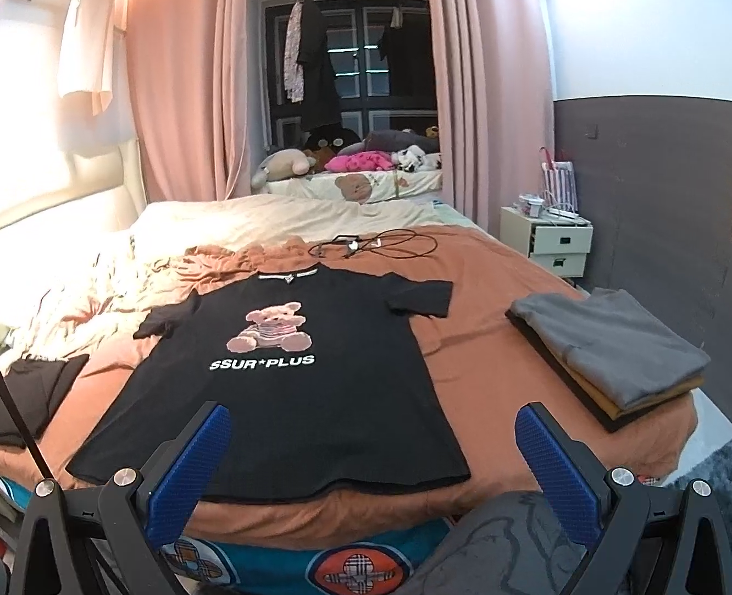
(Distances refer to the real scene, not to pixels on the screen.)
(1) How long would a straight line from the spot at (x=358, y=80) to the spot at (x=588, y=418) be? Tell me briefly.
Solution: roughly 284 cm
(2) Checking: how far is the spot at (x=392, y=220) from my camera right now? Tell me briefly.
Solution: It's roughly 149 cm from the lens.
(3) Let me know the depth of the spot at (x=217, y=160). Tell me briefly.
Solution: Estimated at 173 cm.
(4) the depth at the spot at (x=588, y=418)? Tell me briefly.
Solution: The spot at (x=588, y=418) sits about 41 cm away.
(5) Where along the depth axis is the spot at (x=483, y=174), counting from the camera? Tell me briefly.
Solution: The depth is 182 cm.
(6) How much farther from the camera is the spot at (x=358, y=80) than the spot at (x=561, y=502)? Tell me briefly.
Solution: 238 cm, approximately.
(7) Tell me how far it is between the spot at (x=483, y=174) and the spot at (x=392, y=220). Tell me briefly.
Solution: Close to 73 cm.
